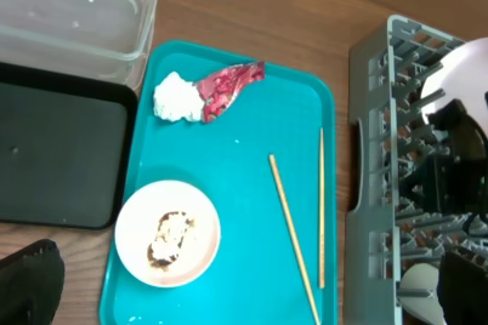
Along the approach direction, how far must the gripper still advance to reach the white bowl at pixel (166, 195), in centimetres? 32.6 cm more.
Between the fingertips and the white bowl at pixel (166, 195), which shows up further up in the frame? The white bowl at pixel (166, 195) is further up in the frame.
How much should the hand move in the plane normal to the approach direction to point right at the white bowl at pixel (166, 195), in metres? Move the gripper 0.106 m left and 0.223 m down.
